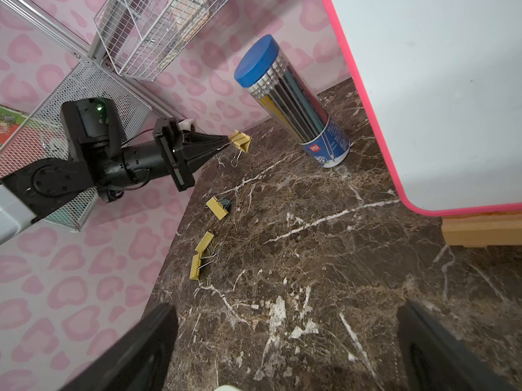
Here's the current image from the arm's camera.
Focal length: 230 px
What forward distance along the gripper's axis separates the fingertips from the wooden stand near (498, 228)? 8.3 cm.
need to line the fingers up with the wooden stand, which way, left or right? Right.
